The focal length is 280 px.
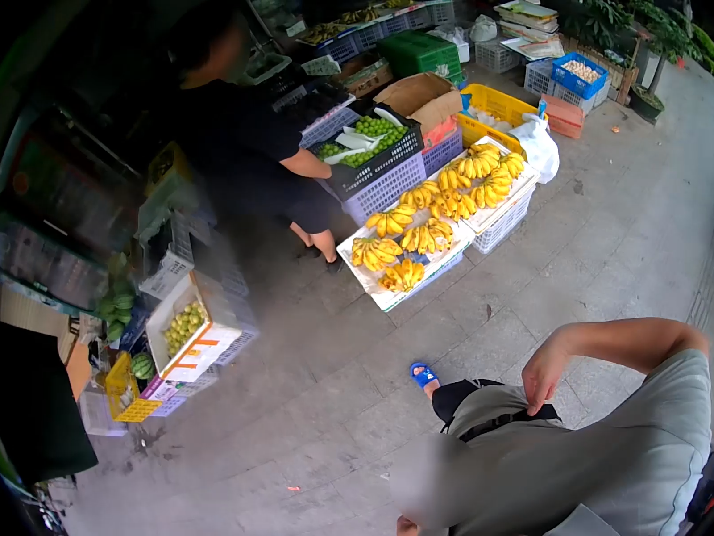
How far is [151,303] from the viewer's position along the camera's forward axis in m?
1.518

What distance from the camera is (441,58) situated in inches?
55.53

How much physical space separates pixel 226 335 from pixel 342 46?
2443 mm

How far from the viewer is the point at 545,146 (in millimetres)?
1246

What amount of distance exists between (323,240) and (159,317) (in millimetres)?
1184

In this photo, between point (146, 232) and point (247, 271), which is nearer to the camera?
point (146, 232)

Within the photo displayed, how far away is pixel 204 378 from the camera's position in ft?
5.382

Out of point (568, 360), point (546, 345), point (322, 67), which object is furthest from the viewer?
point (322, 67)

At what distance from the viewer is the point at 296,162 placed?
0.901 metres

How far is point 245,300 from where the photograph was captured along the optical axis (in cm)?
183.8

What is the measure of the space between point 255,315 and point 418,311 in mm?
1100

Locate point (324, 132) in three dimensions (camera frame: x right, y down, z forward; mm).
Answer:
(-202, -829, 1535)

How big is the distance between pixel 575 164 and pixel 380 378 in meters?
1.957

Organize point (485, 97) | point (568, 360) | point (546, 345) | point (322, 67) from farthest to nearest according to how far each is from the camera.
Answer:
point (485, 97) > point (322, 67) > point (568, 360) > point (546, 345)

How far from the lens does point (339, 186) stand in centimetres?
119.3

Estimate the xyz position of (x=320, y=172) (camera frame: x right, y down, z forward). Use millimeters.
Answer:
(-140, -364, 1008)

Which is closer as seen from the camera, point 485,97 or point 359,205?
point 359,205

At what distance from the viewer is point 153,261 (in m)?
1.459

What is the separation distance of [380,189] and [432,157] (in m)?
0.507

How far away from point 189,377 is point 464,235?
1.778 metres

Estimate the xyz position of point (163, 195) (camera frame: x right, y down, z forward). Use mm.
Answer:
(-1492, -558, 1680)

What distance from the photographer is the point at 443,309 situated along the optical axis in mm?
1448

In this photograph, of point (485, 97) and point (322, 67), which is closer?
point (322, 67)
